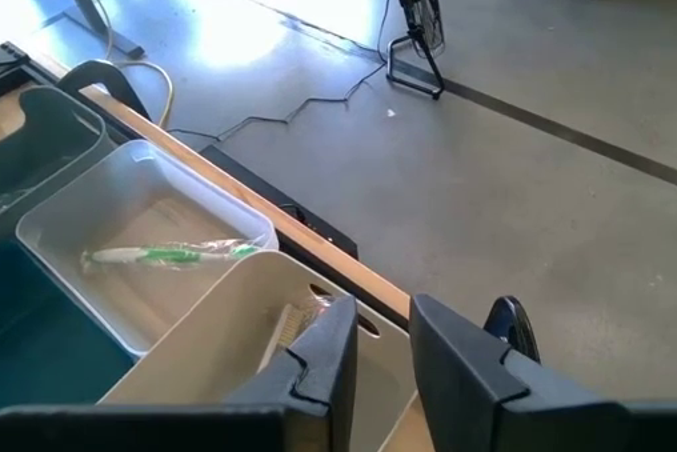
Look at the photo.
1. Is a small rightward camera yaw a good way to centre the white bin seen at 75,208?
no
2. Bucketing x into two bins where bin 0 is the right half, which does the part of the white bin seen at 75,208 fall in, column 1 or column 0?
column 1
